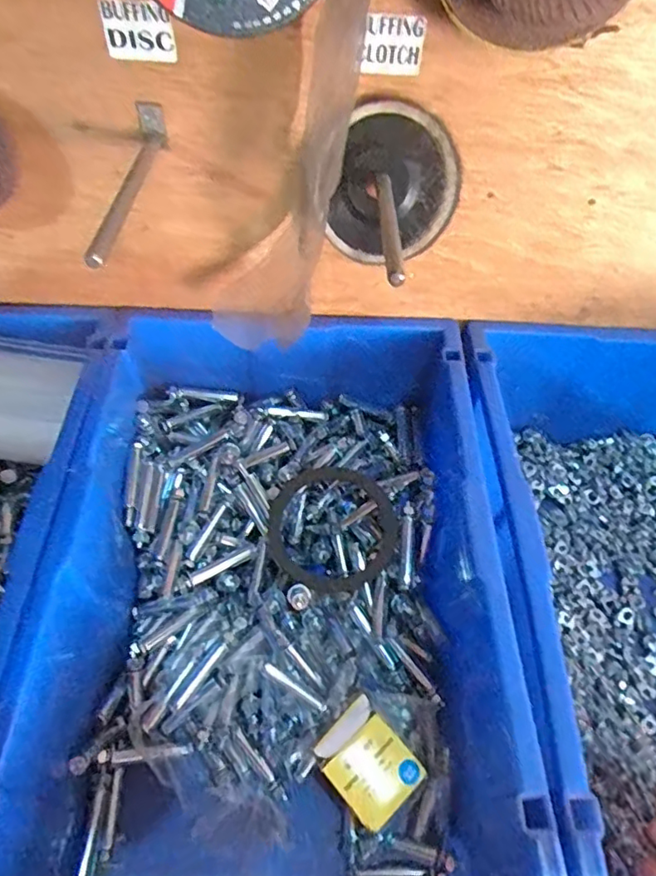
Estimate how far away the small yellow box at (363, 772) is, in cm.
39.8
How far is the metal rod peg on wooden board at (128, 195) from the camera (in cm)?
32.8
